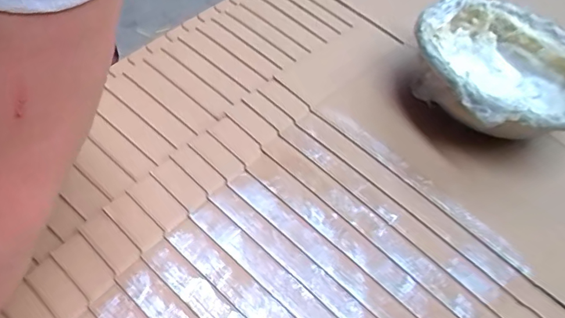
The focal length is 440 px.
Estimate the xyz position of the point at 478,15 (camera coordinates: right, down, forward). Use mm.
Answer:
(225, -165, 550)

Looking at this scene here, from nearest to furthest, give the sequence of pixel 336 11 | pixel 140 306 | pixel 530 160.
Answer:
1. pixel 140 306
2. pixel 530 160
3. pixel 336 11

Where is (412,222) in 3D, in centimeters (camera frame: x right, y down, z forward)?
(11.8, 5.9, 42.4)

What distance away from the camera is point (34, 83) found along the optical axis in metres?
0.197

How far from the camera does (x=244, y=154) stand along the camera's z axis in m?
0.438

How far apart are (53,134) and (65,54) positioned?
0.043m

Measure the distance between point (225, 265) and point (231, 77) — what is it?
23.5 centimetres

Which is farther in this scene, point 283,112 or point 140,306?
point 283,112

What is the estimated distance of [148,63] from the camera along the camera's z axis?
20.23 inches

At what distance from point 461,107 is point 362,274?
196mm

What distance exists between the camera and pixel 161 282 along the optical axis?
361 mm

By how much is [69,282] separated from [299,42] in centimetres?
38.7

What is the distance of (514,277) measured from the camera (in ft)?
1.345

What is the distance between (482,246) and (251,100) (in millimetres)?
263

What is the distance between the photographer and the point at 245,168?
430 millimetres

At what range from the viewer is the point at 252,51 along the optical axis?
548 mm

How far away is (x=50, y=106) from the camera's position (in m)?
0.208

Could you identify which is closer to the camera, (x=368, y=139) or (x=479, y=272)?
(x=479, y=272)

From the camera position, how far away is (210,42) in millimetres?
549

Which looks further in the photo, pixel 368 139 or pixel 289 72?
pixel 289 72

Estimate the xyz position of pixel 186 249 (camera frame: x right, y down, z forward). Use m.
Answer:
(-0.084, 0.079, 0.378)

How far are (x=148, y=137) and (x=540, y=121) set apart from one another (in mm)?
376

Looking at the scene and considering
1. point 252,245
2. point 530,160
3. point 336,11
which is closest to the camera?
point 252,245
